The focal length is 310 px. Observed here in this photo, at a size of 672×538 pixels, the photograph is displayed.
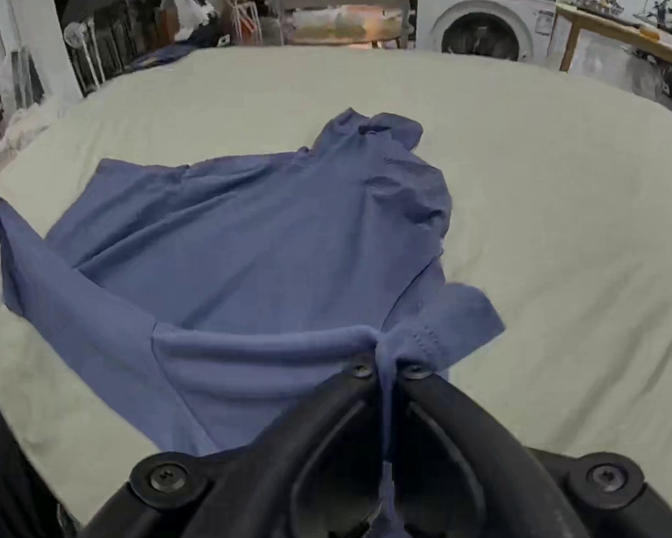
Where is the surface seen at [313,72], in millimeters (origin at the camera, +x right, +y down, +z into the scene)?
(-69, -467, 650)

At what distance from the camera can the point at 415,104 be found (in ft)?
1.626

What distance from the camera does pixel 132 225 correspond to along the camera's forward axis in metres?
0.374

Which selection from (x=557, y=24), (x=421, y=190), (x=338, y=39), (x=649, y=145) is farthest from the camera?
(x=338, y=39)

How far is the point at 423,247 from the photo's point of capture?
0.292m

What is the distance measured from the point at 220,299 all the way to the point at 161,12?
5.234 m

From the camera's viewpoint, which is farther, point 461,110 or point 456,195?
point 461,110

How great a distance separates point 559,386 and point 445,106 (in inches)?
19.15

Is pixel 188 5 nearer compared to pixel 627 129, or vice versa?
pixel 627 129

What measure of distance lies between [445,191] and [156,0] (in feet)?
16.180

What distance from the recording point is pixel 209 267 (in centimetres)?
32.7

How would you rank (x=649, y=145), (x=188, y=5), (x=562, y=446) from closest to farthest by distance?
(x=562, y=446) → (x=649, y=145) → (x=188, y=5)

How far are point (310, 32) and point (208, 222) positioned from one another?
1686 mm

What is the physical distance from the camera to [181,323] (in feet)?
0.958

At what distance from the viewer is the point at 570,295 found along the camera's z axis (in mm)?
247

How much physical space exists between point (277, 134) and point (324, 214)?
21.8 centimetres

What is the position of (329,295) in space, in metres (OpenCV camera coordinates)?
(-0.007, 0.025, 0.291)

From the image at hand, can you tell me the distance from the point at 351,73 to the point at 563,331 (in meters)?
0.670

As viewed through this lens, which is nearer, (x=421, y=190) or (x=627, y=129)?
(x=421, y=190)

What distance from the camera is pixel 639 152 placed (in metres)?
0.355

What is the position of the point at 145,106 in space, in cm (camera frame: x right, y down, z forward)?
(-51.5, -38.6, 64.3)

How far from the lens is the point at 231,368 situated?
20.7 cm

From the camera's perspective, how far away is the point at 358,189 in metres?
0.363
